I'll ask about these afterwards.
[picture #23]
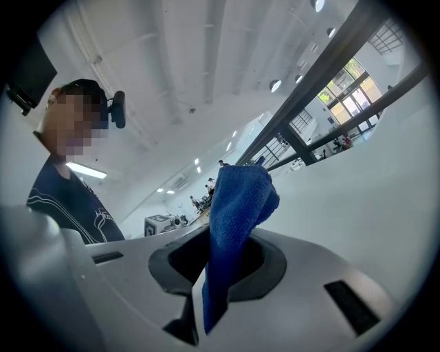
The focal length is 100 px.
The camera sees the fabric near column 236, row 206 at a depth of 0.08 m.
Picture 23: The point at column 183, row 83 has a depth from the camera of 2.23 m.
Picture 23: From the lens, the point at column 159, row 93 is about 2.00 m away.
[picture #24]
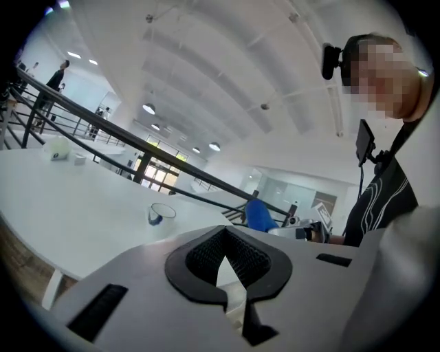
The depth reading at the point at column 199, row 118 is 4.77 m.
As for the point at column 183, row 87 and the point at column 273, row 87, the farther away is the point at column 183, row 87.
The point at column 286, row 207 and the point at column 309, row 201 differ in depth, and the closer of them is the point at column 309, row 201.
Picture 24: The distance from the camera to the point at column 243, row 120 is 3.95 m.
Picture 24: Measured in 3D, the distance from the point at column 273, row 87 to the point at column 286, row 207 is 4.55 m.
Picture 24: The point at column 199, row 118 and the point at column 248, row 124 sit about 2.50 m from each other.
